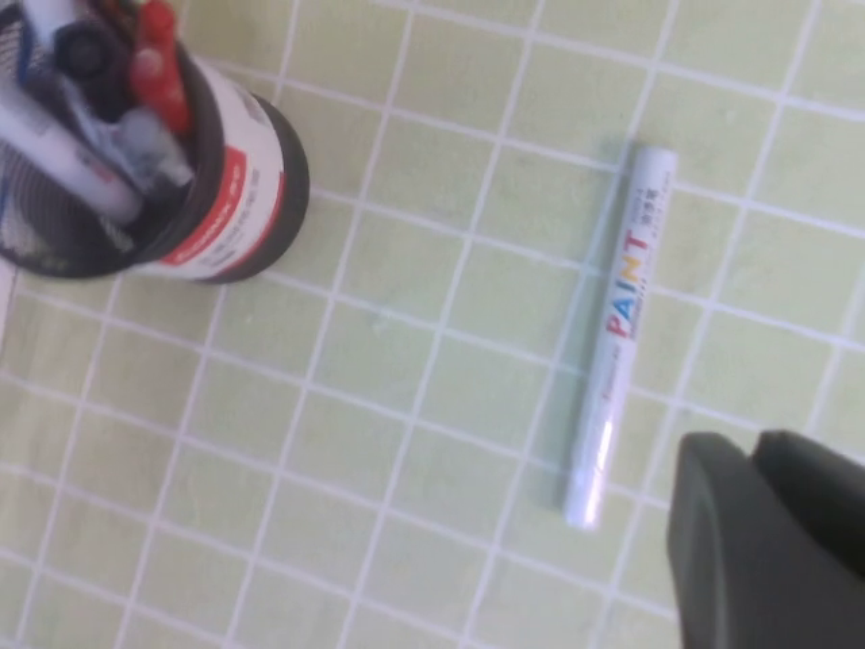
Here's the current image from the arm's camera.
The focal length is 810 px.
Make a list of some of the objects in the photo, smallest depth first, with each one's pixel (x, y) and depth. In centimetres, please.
black pen: [85, 53], 22.0 cm
red pen: [156, 80], 22.4 cm
white marker pen: [26, 126], 24.6 cm
black pen holder: [245, 204], 28.8 cm
white paint marker: [649, 194], 31.3 cm

